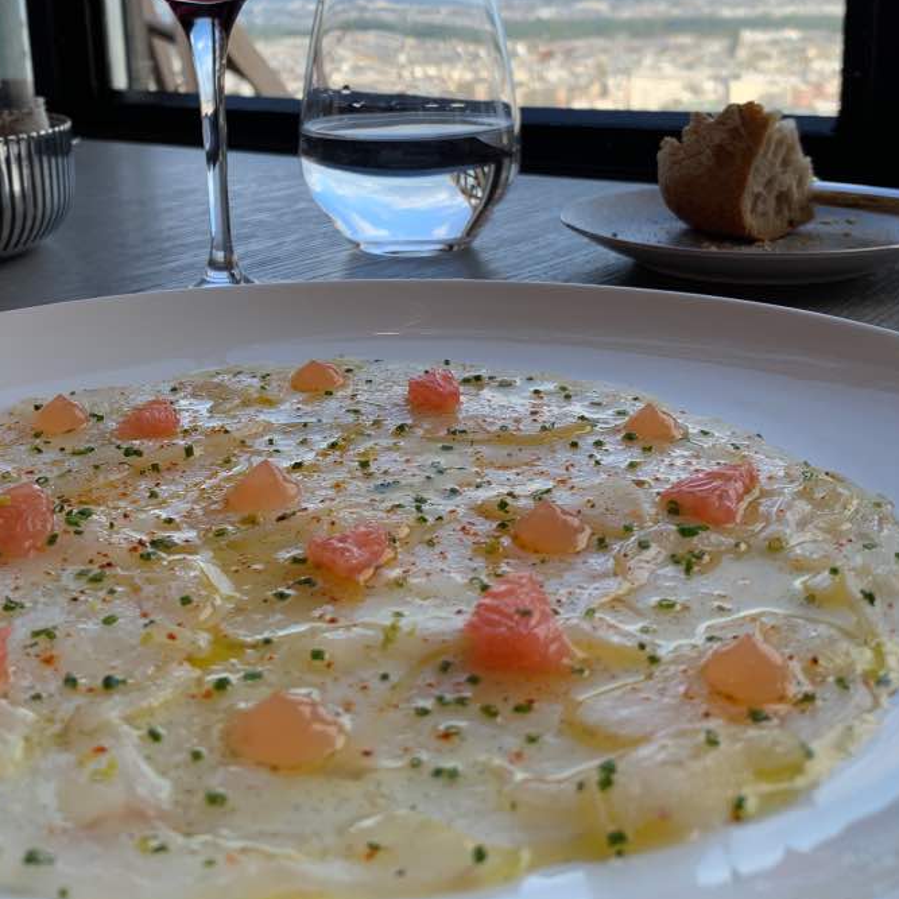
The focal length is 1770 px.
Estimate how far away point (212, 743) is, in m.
0.428
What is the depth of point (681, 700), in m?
0.437
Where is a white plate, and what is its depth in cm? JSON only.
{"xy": [750, 262], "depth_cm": 68.3}
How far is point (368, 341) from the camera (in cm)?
63.4
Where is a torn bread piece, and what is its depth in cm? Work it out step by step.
Pixel: (739, 174)
Edge pixels: (658, 158), (812, 188)
Span in the image = √((812 - 658)² + (188 - 158)²) = 157 px
Actual span ≈ 6.6 cm
Distance from the camera = focal length × actual span / span in the image = 1770 × 6.6 / 157 = 74.4 cm
